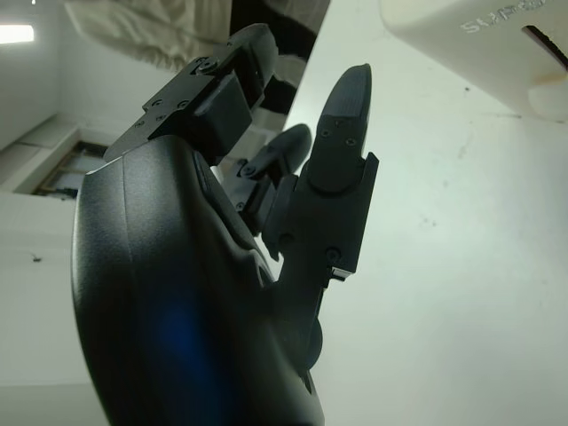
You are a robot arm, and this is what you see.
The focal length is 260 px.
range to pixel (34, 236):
176.6 centimeters
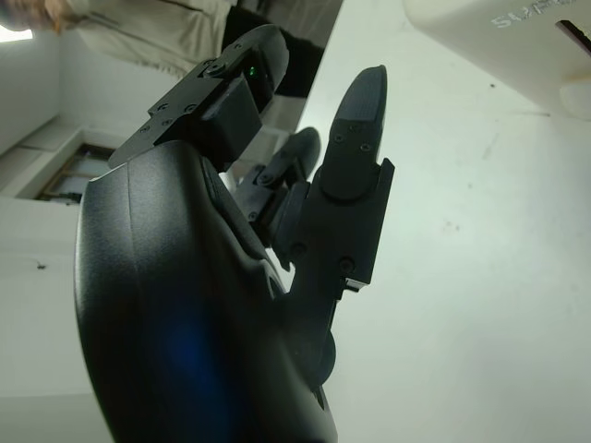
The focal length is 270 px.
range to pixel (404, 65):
29.9 centimeters
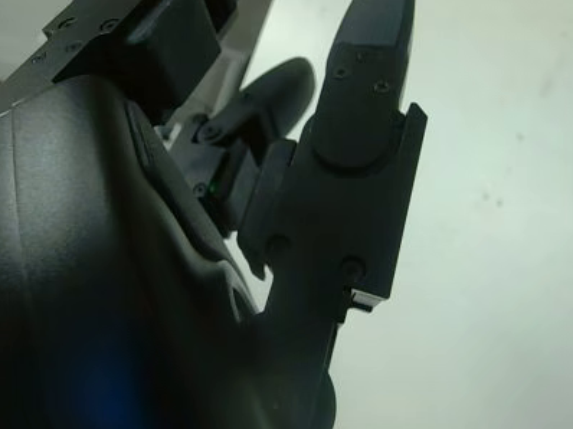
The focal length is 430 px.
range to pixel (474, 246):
25.6 centimeters
